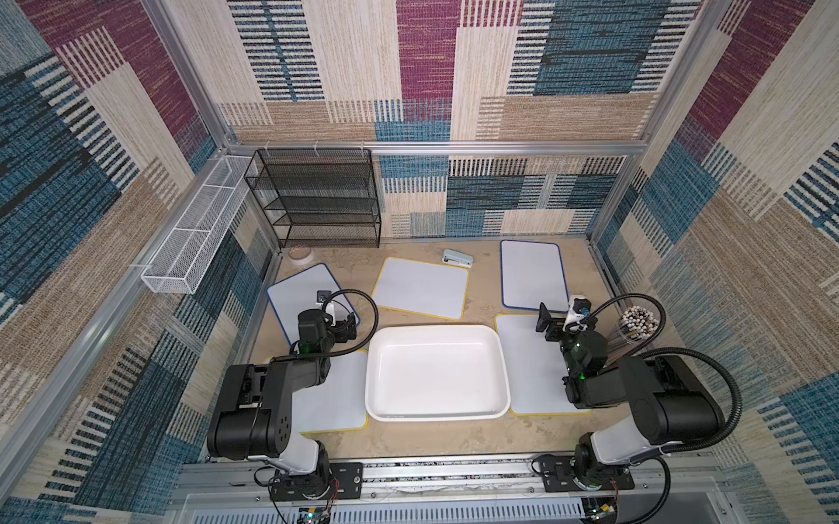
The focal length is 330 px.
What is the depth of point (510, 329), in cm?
98.9
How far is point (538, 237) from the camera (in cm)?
128.0
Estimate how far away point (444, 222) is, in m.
1.22
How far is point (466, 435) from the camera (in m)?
0.82
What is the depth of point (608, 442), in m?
0.62
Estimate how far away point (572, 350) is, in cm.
74.6
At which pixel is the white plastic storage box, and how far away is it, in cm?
(439, 373), 89.9 cm
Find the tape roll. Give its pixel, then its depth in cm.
(298, 252), 119.9 cm
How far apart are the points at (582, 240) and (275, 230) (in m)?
1.14
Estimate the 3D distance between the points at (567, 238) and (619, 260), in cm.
20.5
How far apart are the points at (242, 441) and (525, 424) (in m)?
0.65
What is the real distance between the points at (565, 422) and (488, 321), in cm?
33.4
